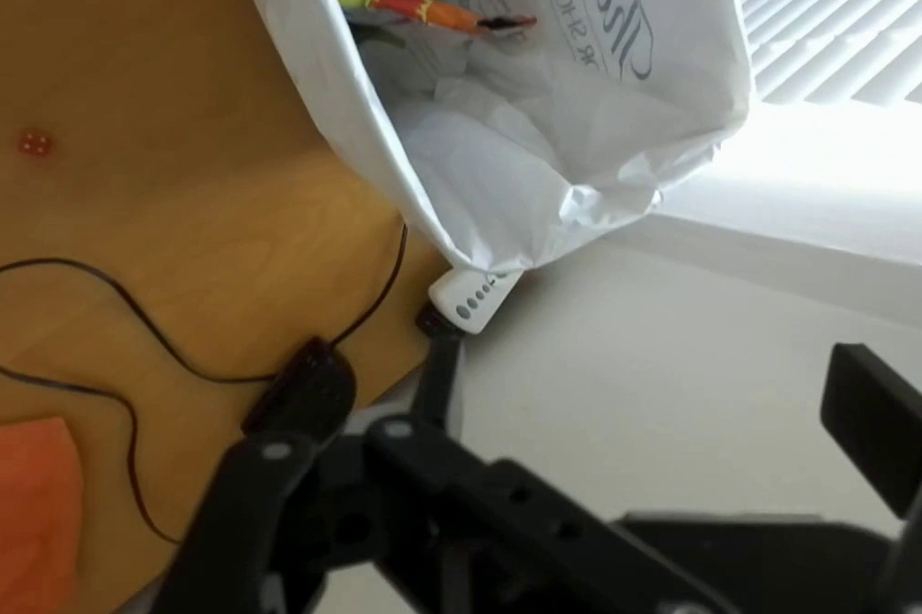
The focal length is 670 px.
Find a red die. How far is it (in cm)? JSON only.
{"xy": [32, 139], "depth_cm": 45.8}
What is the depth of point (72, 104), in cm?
46.6
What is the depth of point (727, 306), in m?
0.554
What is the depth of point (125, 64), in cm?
47.6
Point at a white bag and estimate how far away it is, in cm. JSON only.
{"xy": [526, 135], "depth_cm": 42.9}
